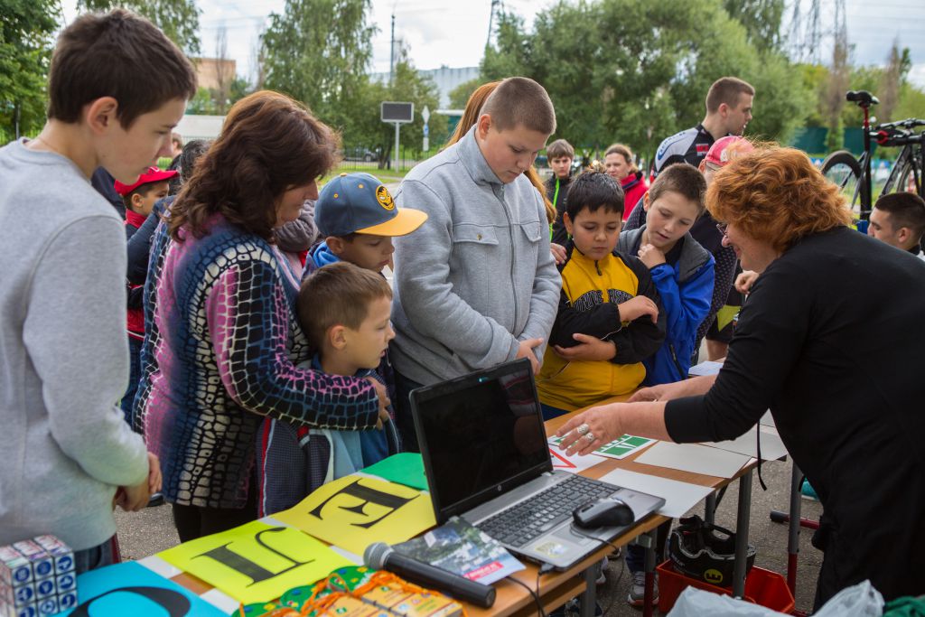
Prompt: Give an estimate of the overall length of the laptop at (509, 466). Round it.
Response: around 0.4 m

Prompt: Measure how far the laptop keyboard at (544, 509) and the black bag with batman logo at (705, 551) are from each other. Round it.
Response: around 0.7 m

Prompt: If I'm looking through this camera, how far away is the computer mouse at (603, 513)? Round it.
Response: around 1.8 m

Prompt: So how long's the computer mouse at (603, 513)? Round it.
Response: around 0.1 m

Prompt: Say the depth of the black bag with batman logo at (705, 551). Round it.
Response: around 2.5 m

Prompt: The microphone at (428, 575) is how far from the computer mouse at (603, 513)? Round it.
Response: around 0.3 m

